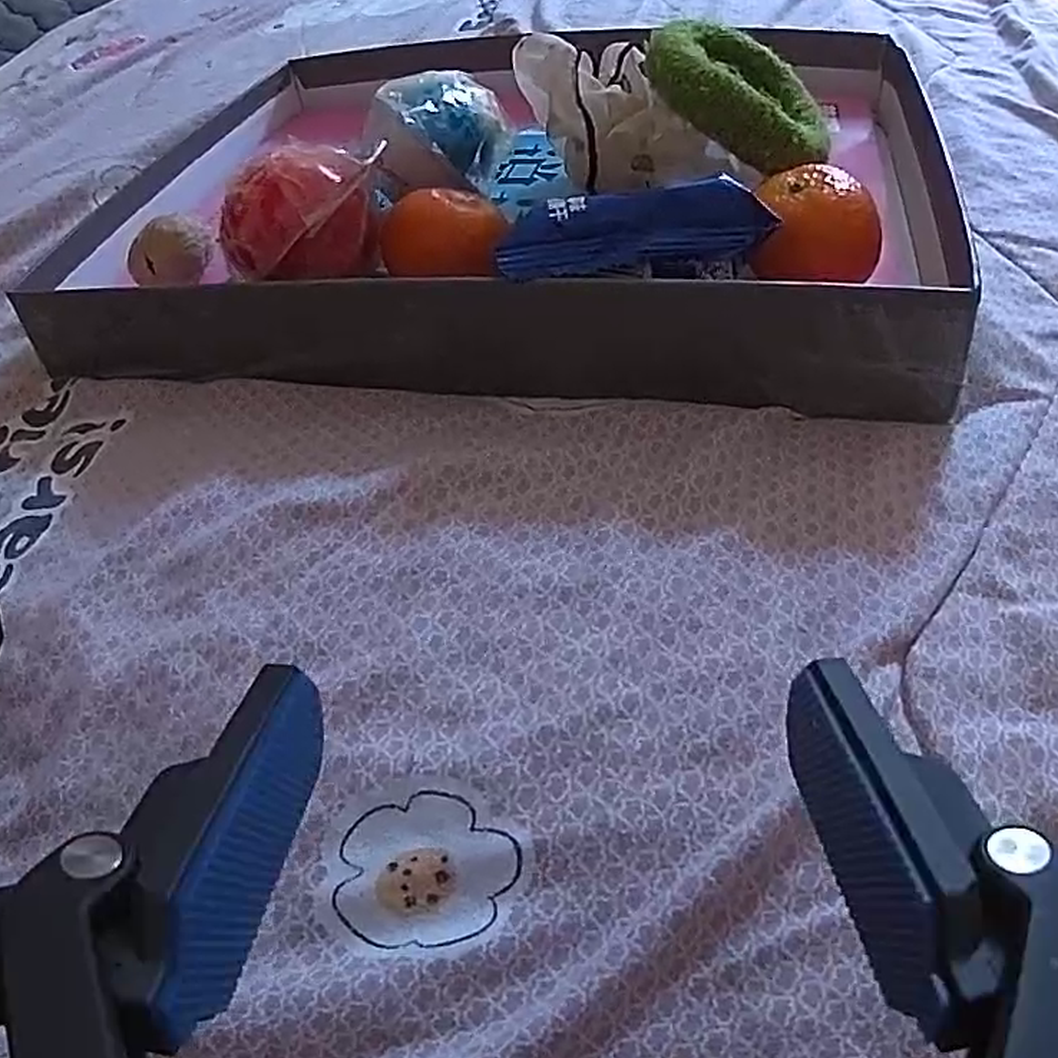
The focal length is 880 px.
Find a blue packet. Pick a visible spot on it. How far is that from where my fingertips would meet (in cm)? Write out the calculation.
Where the fingertips would meet: pixel (567, 693), depth ≈ 12.9 cm
Blue packet: pixel (708, 220), depth ≈ 21.1 cm
Forward = object depth − fingertip depth = 21.1 − 12.9 = 8.2 cm
Right of the fingertips ≈ 3.6 cm
Down from the fingertips ≈ -9.3 cm
Straight-line distance = √(forward² + right² + down²) = √(8.2² + 3.6² + (-9.3)²) = 12.9 cm
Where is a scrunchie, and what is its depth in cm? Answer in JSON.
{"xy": [716, 78], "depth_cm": 24.5}
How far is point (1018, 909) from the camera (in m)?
0.065
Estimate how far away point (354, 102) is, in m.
0.421
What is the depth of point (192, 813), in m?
0.081
